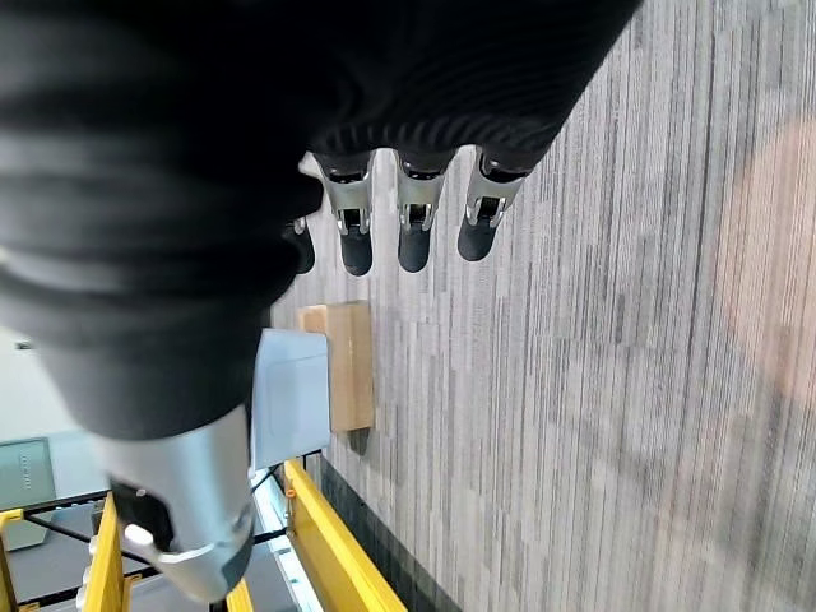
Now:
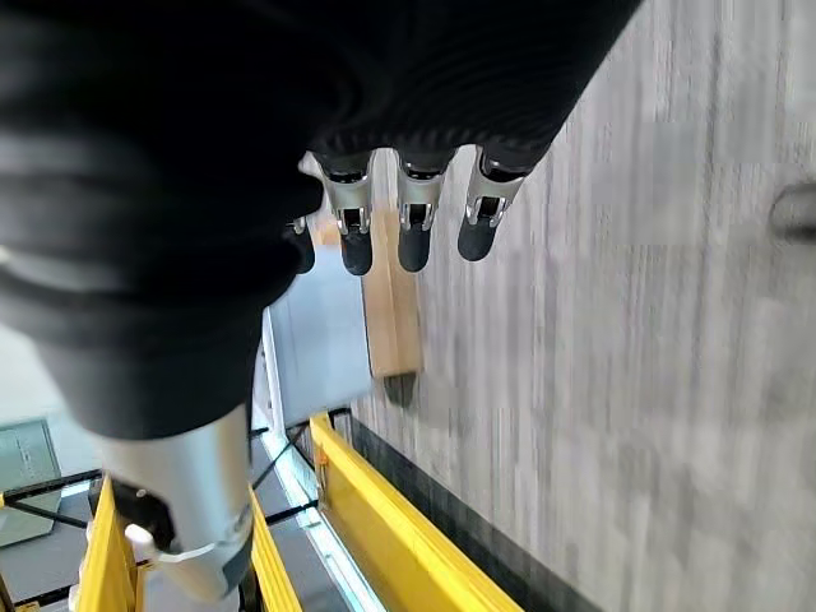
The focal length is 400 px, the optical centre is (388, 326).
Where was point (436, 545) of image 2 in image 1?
[364, 570]
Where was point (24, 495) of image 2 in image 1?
[38, 510]
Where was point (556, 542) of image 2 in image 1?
[453, 574]
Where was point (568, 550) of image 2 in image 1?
[458, 580]
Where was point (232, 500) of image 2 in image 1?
on the gripper
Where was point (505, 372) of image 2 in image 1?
[425, 438]
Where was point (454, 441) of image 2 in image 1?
[393, 487]
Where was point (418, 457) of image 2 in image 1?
[369, 496]
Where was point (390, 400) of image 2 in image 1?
[351, 447]
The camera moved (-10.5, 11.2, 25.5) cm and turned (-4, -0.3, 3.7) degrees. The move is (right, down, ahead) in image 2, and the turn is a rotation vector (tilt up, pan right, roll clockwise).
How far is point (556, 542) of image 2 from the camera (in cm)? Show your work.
Same point in image 1: (453, 574)
Lens distortion: small
With the camera's turn undone = (453, 574) rotated by (4, 0.3, -3.7) degrees = (467, 533)
Disparity in x = 467 − 556 = -89 px
Pixels from centre = 467 − 388 = 79 px
Depth = (focal length × move right − pixels from centre × move ahead) ÷ disparity = (400 × (-10.5) − 79 × 25.5) ÷ (-89) = (-4200 − 2014.5) ÷ (-89) = -6214.5 ÷ (-89) = 69.8 cm
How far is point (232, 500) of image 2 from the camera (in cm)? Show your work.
Same point in image 1: it moves with the camera, so can't triangulate
Depth by eye ≈ 7.2 cm
